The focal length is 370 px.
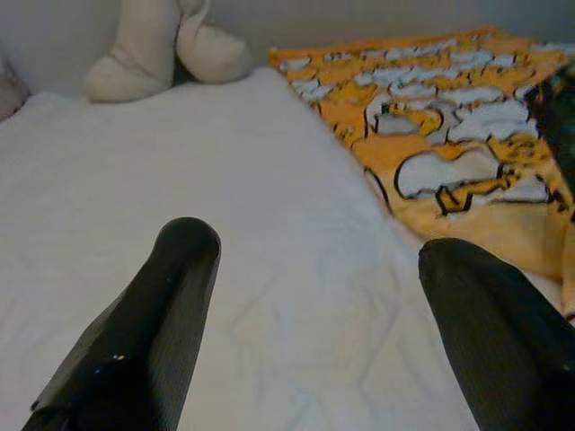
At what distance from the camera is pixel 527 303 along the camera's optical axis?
0.218ft

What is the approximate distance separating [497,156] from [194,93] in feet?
2.445

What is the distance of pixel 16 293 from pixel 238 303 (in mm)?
248

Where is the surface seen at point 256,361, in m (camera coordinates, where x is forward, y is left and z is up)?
(0.296, 0.027, -0.118)

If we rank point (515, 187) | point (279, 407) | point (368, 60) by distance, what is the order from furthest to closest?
point (368, 60) → point (515, 187) → point (279, 407)

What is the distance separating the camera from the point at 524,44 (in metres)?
0.969

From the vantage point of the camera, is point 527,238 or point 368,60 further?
point 368,60

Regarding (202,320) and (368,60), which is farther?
(368,60)

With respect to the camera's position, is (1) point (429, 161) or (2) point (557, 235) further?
(1) point (429, 161)

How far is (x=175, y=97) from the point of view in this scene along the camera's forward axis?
94.4cm

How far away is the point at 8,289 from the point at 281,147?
424 mm

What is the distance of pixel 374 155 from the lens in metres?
0.532

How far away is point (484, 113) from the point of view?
619 mm

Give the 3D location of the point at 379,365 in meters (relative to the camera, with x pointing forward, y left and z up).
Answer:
(0.282, -0.069, -0.116)

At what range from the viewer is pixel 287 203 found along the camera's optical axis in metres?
0.482

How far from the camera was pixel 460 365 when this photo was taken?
0.084 m

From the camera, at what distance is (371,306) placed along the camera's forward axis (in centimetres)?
32.8

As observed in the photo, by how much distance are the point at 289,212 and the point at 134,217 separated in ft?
0.698

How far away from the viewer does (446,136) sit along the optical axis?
21.89 inches

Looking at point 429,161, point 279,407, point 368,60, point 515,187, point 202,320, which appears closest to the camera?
point 202,320

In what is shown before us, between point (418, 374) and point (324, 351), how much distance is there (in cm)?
7.3

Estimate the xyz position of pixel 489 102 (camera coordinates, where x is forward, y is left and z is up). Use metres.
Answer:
(0.661, -0.364, 0.208)

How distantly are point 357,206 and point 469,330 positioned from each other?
0.381 metres
